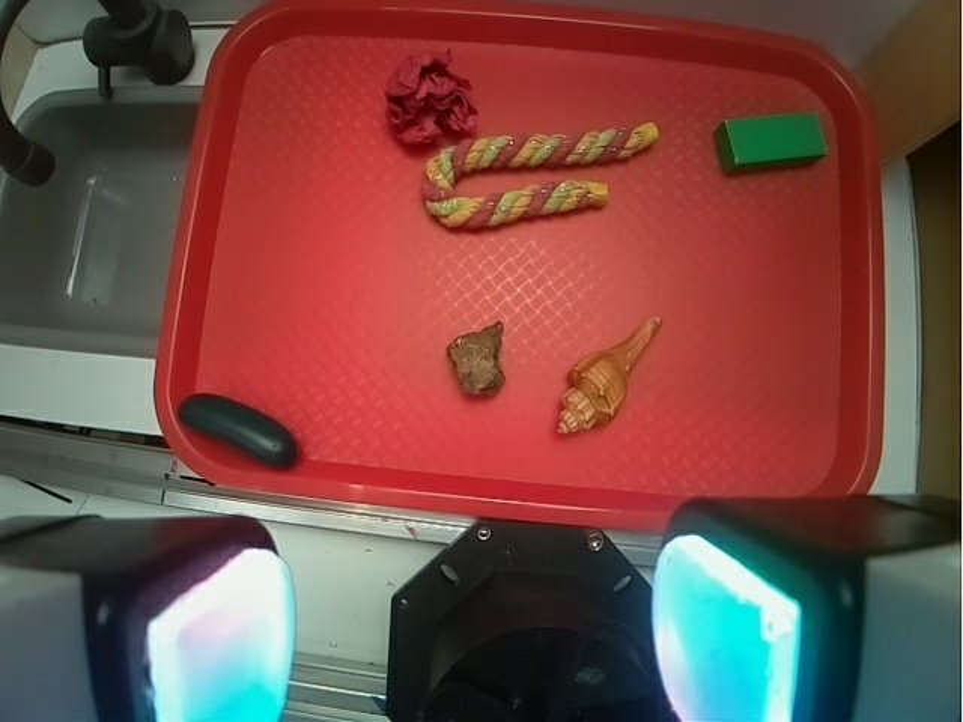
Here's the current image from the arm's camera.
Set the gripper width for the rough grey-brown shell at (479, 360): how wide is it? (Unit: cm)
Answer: 3 centimeters
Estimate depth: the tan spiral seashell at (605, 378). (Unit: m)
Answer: 0.26 meters
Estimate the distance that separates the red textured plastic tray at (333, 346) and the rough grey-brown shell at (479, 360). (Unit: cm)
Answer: 8 centimeters
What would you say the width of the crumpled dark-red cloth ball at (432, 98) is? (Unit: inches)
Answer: 2 inches
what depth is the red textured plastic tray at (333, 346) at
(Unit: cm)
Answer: 28 centimeters
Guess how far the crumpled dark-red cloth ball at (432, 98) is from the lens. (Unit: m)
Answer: 0.28 meters
